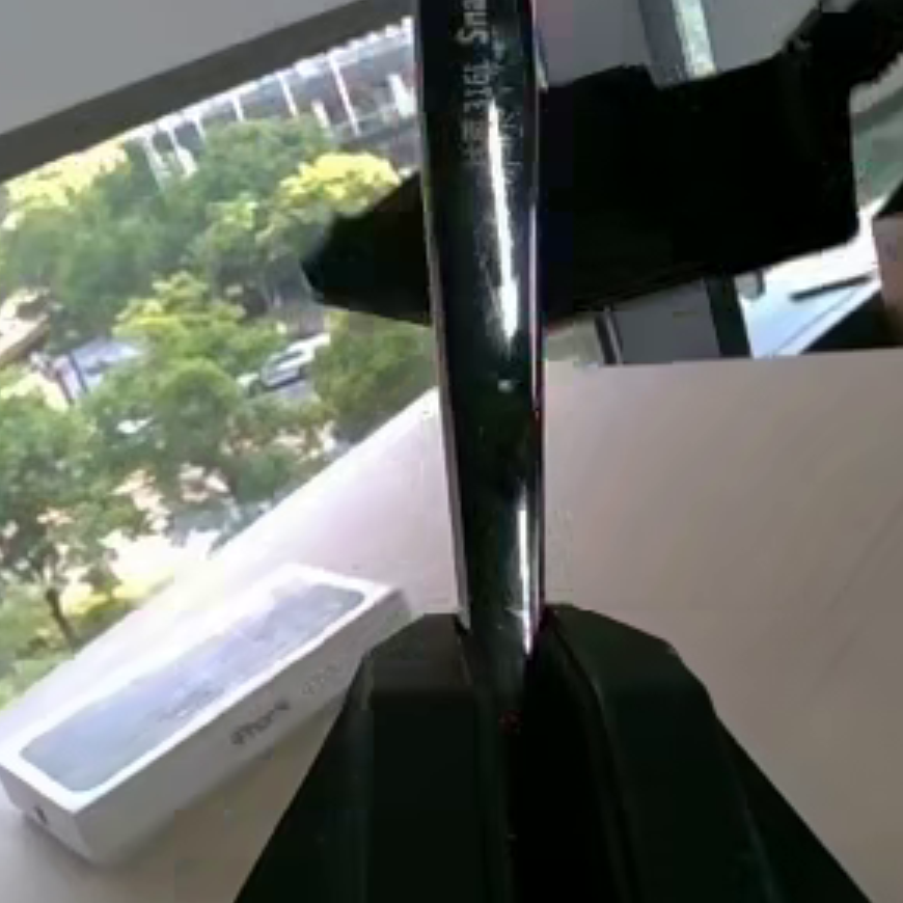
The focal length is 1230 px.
<question>how long is the box @ (169, 730) actually, not in the image
In centimetres, please.</question>
<answer>17</answer>
<question>Find the distance between the box @ (169, 730) and the camera. In centimetres, please.</question>
<answer>49</answer>
